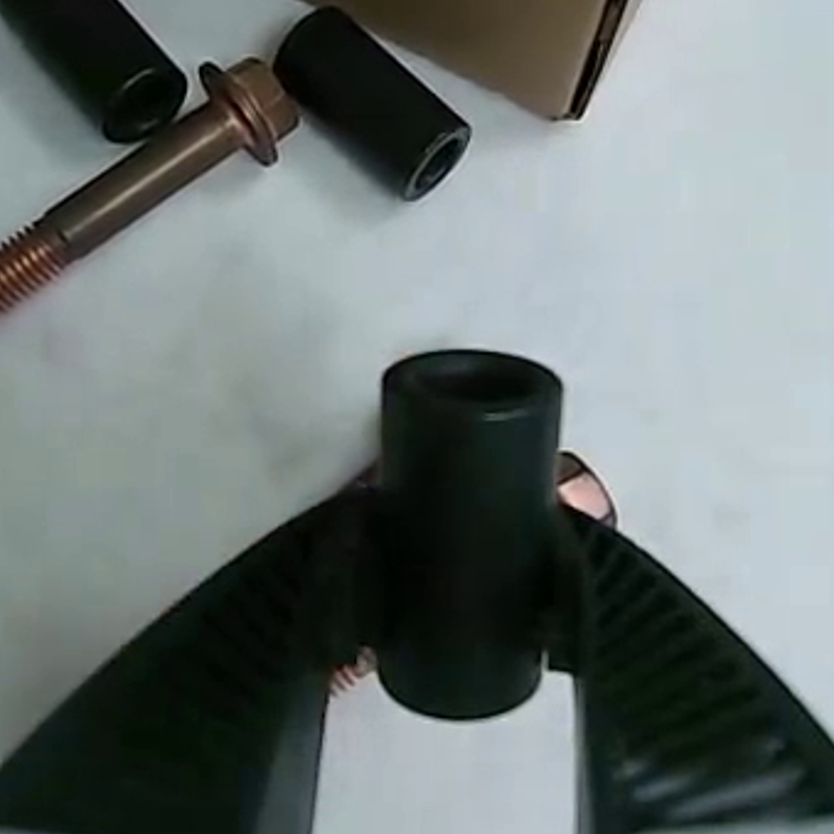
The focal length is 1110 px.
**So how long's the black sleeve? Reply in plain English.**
Maybe 4 centimeters.

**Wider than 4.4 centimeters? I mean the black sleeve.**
Nope

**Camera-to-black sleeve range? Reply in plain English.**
Around 13 centimeters.

